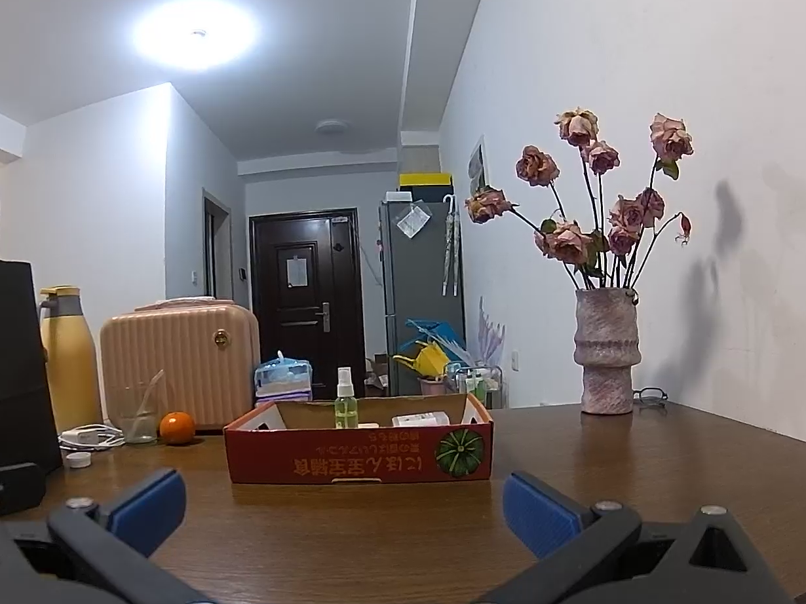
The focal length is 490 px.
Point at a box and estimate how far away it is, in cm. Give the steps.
Pixel: (287, 441)
Edge pixels: (226, 447), (492, 436)
Apparent size = √((492 − 226)² + (447 − 436)²) = 266 px
Actual size ≈ 32.1 cm
Distance from the camera = focal length × actual size / apparent size = 490 × 32.1 / 266 = 59.1 cm
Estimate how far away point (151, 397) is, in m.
0.84
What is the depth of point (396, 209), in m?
3.37
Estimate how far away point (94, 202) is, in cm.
296.2
